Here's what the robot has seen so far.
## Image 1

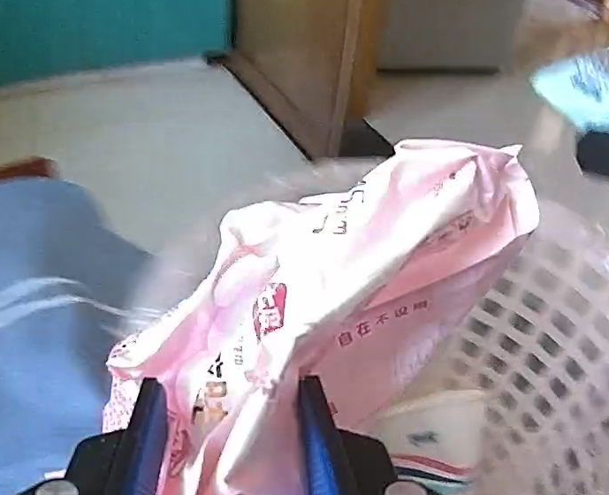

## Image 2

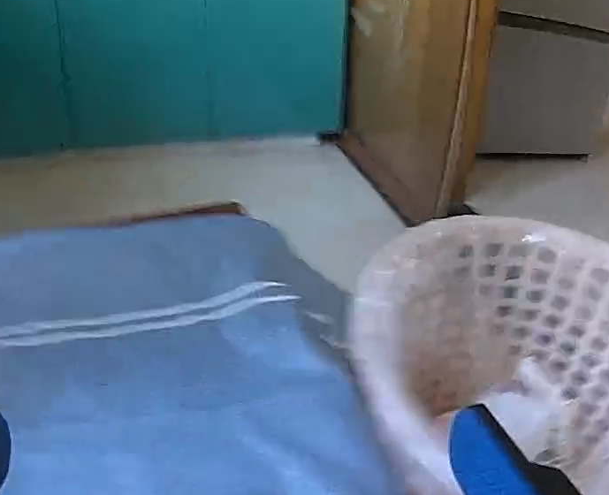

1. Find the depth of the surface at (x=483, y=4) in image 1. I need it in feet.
5.4
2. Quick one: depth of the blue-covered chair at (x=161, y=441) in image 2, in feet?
0.9
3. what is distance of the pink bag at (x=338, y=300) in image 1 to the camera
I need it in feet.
0.4
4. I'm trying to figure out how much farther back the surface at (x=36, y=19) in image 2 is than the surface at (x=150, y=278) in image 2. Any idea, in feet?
3.0
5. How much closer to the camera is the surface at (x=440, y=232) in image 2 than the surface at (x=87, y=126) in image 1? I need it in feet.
2.9
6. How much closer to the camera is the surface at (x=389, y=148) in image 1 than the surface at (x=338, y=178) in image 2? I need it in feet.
0.9
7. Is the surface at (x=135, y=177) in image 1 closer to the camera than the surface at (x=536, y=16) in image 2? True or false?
true
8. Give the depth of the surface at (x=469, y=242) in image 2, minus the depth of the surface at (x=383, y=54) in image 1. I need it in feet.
-4.1
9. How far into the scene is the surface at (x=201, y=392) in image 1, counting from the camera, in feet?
0.4
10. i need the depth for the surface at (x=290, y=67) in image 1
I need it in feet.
4.1
